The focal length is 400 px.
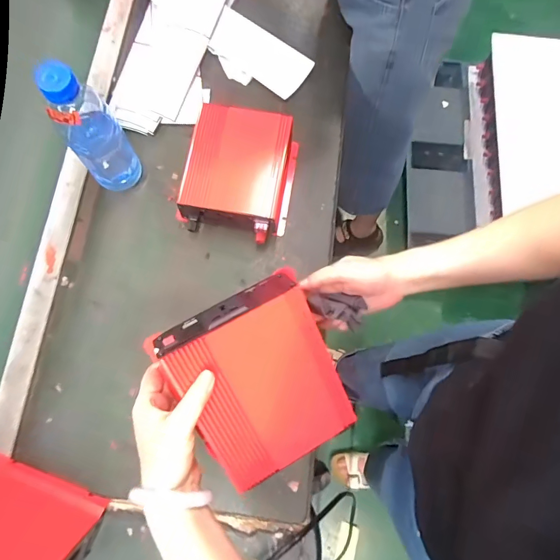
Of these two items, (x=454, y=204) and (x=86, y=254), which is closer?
(x=86, y=254)

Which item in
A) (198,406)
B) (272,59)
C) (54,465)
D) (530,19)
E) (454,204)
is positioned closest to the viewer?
(198,406)

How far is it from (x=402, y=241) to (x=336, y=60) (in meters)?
0.803

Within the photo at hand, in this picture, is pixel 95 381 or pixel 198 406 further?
pixel 95 381

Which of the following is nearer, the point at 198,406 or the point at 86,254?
the point at 198,406

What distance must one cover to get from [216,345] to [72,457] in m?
0.327

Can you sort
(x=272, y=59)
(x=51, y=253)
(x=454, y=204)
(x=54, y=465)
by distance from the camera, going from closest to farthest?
(x=54, y=465)
(x=51, y=253)
(x=272, y=59)
(x=454, y=204)

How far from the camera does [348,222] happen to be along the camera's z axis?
4.165 ft

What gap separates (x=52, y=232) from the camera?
1.965 ft

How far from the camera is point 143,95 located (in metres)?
0.640

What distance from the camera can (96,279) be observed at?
581mm

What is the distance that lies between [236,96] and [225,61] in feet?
0.215

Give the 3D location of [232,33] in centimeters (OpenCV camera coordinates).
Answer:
(-7.9, -41.6, 67.5)

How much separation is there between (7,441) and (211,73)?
62.0cm

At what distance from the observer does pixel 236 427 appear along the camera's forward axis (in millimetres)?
383

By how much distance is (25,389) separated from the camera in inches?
21.21

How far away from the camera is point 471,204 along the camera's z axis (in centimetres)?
126.3

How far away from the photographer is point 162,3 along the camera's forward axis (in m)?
0.678

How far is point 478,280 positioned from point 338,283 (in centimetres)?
14.5

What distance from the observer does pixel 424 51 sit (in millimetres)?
660

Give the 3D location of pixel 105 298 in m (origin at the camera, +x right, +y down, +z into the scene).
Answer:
(-0.251, 0.026, 0.574)

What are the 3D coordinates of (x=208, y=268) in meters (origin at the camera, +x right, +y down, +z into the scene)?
(-0.107, -0.018, 0.598)

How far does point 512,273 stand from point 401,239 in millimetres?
1016
